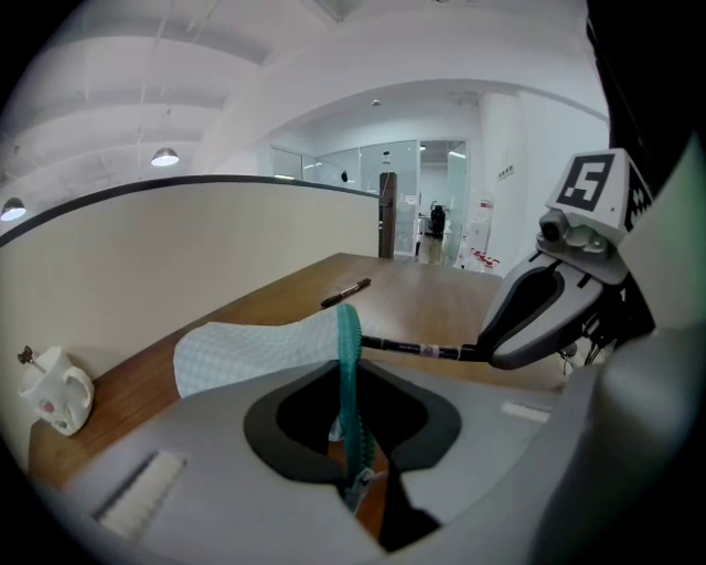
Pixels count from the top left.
For my depth test, please say which of the surface at (x=349, y=296) and the surface at (x=253, y=138) is the farther object. Answer: the surface at (x=253, y=138)
Would you say the surface at (x=289, y=161) lies more than 14 feet from where the camera is? Answer: nope
From the camera, how far is the surface at (x=389, y=217)? Answer: 5.1 feet
Can you tell how far the surface at (x=413, y=189) is from the camera? Answer: 9.8 feet
Guess how far the surface at (x=316, y=128) is from the lens. Answer: 9.8 feet
How far is the surface at (x=248, y=139) from where the picture was taken? Answer: 7.2 feet
How far do you reckon the surface at (x=389, y=217) is from the surface at (x=349, y=296)? Answer: 4.7 feet
